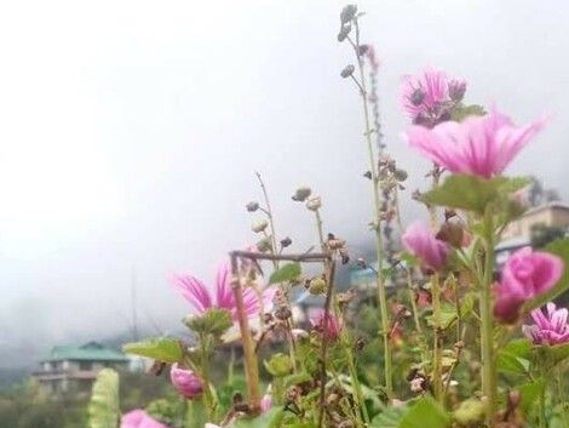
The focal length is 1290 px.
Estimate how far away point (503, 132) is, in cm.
69.7
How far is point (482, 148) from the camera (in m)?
0.697
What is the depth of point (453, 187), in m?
0.691
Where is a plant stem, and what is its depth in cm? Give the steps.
Position in the image: (374, 221)
Endpoints: (356, 21), (389, 403)
Size in pixels = √((389 - 356)² + (403 - 21)²) = 383 px
Actual size ≈ 23.9 cm
Distance from the camera = focal length × actual size / size in pixels = 1290 × 23.9 / 383 = 80.5 cm
